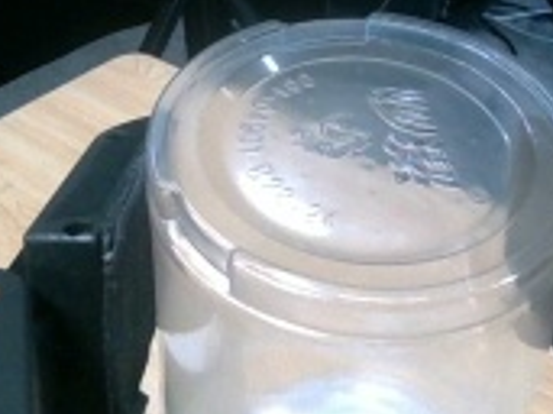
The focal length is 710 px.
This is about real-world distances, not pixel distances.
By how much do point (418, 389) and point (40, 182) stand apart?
461 mm

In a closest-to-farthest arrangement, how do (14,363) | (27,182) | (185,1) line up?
(14,363) → (27,182) → (185,1)

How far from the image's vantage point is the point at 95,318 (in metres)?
0.076

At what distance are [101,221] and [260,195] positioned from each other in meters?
0.019

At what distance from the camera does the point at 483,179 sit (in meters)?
0.085

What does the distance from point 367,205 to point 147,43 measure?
59.61 inches

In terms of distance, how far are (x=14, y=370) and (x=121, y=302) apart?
18mm

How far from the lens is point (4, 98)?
151.3 centimetres

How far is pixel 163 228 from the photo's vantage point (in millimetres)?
82

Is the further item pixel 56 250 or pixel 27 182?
pixel 27 182

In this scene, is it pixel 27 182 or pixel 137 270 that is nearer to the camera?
pixel 137 270

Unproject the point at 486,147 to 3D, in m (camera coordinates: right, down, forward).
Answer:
(0.026, -0.008, 0.088)

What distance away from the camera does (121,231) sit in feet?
0.253

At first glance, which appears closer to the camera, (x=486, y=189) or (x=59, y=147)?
(x=486, y=189)

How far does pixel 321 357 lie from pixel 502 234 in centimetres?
2.4

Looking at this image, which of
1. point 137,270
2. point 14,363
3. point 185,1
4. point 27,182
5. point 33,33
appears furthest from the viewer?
point 185,1

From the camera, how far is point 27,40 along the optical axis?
4.664ft

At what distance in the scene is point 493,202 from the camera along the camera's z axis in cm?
8.3

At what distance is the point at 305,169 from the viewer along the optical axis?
0.086 metres

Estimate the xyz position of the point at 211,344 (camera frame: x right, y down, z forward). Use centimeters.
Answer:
(-0.8, 1.6, 8.5)

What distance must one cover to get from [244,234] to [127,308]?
0.052 feet

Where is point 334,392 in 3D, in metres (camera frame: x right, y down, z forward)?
(0.007, 0.021, 0.082)

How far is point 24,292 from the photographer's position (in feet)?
0.234
